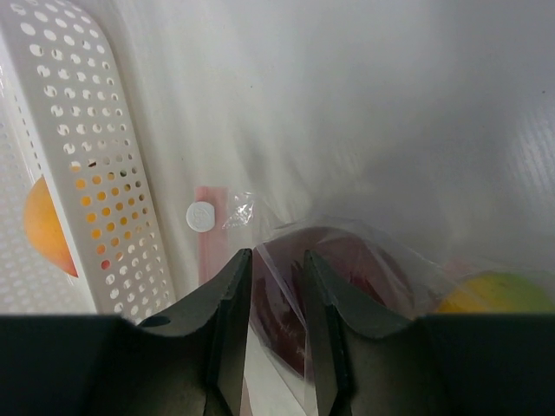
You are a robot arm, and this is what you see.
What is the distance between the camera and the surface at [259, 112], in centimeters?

about 21.2 cm

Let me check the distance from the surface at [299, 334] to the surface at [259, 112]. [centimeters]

about 13.3 cm

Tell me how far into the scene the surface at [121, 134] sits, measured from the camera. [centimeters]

about 25.0 cm

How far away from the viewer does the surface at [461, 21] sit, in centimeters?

about 14.6 cm

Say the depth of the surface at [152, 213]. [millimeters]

about 278 mm

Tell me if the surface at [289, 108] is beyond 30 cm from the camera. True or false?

false

